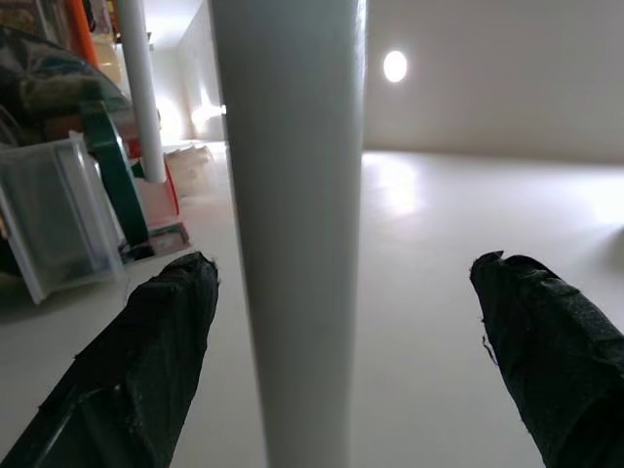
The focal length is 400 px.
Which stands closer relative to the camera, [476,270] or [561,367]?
[561,367]

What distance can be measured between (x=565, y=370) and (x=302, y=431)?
0.063m

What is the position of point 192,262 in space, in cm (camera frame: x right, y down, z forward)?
(-3.0, 0.9, 9.7)

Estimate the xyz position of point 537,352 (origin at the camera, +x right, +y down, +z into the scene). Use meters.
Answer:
(0.042, 0.024, 0.074)

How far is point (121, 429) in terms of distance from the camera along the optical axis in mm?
60

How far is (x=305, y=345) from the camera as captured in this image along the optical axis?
0.090 metres

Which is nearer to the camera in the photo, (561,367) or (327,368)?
(561,367)

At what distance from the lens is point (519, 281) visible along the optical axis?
8.0 cm

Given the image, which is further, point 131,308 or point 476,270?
point 476,270

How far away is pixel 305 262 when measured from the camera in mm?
82

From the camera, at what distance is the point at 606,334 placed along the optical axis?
0.213ft

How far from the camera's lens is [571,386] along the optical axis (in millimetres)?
66

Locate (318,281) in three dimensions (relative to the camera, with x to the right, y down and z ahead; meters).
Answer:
(0.001, 0.011, 0.085)

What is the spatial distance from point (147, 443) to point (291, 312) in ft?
0.116

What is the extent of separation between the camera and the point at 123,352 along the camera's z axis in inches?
2.48

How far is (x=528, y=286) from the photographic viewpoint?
0.256 feet

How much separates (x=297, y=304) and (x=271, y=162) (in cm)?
3.2

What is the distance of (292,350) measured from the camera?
0.090 metres

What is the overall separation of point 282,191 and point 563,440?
0.067 m
